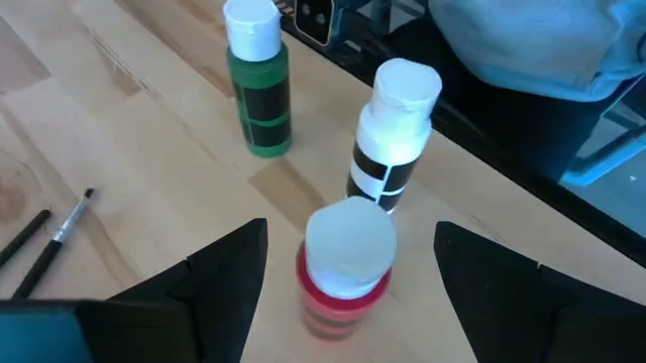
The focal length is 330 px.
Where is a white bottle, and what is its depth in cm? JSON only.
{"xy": [394, 131], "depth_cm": 14.0}
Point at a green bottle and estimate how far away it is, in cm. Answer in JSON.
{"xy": [256, 51], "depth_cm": 16.1}
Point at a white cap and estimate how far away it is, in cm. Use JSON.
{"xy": [252, 15], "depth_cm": 15.0}
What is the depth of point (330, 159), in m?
0.231
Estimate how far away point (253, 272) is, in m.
0.090
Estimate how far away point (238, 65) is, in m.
0.168
